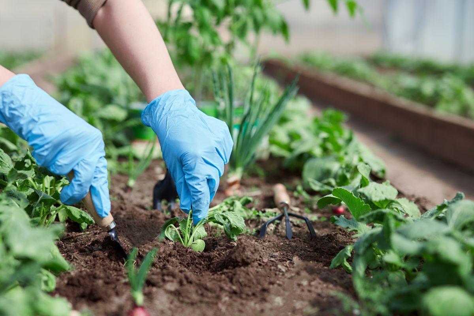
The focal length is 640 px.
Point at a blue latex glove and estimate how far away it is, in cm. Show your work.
Position in the image: (190, 148)
Opposite edges: (171, 90), (207, 213)
Size in pixels = √((207 − 171)² + (213 − 90)²) = 128 px
True size ≈ 16.2 cm
Distance = focal length × true size ÷ size in pixels = 640 × 16.2 ÷ 128 = 81.0 cm
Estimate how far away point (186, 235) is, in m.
0.795
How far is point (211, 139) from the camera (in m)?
0.812
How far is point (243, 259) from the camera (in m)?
0.757
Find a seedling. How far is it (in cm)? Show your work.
Position in the image: (198, 230)
Opposite edges: (159, 234), (244, 223)
Size in pixels = √((244 − 159)² + (234 − 223)²) = 86 px
True size ≈ 10.7 cm
Distance = focal length × true size ÷ size in pixels = 640 × 10.7 ÷ 86 = 79.6 cm
